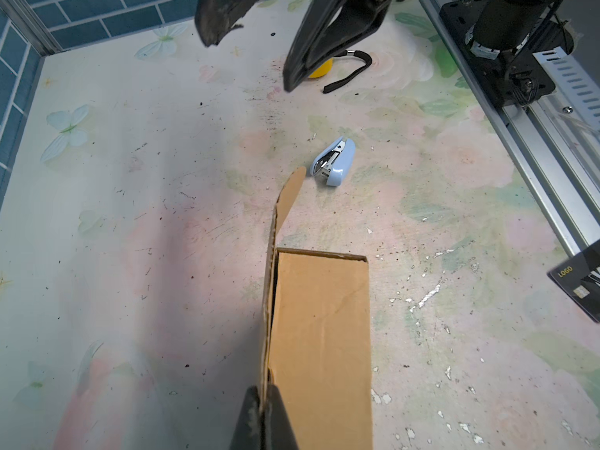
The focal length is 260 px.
**How far from the camera would you say the light blue stapler seen at x=333, y=161 is, in inches?**
13.3 in or so.

**Depth to the black strap seen at x=367, y=61, please. Report lengths in inches.**
Its depth is about 17.2 in.

**The spot at x=85, y=267 closer than the spot at x=82, y=66?**
yes

**Range to the spot at x=43, y=288, in inches?**
Approximately 11.4 in.

**Compute the depth of the spot at x=97, y=421 in camera coordinates. Report lengths in inches.**
The depth is 9.2 in.

